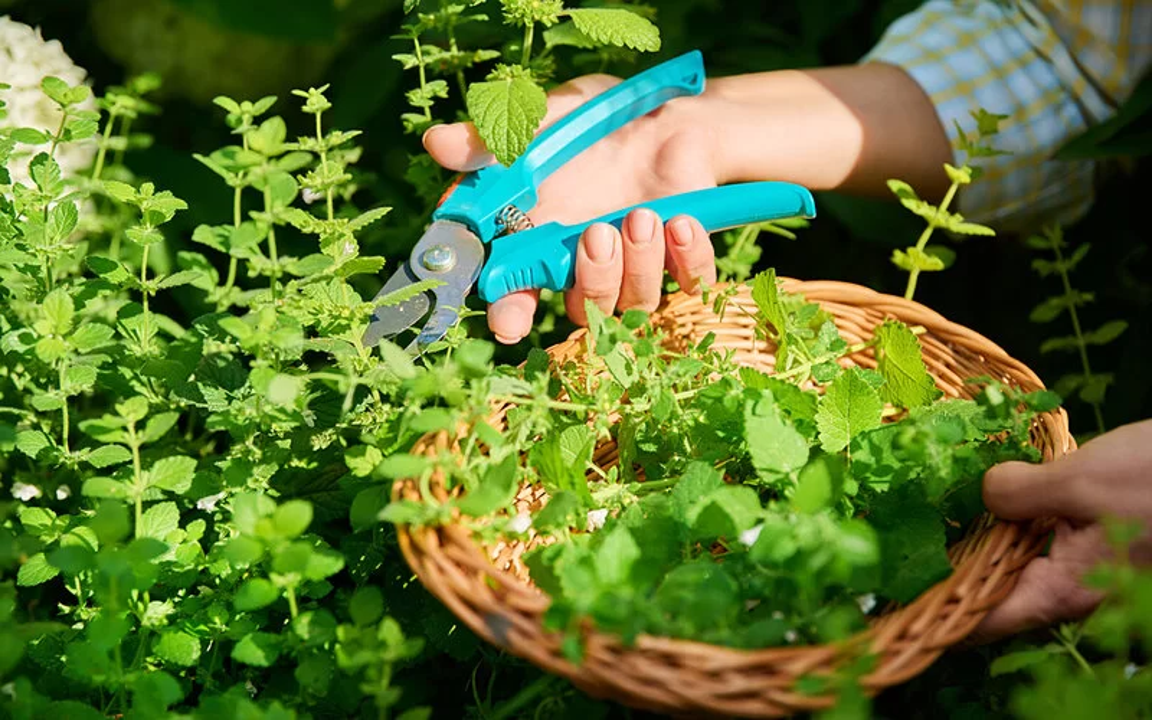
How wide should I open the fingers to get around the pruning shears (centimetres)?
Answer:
around 5.9 cm
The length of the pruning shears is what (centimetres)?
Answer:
around 18.5 cm
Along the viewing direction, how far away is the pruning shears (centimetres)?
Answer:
around 72.1 cm
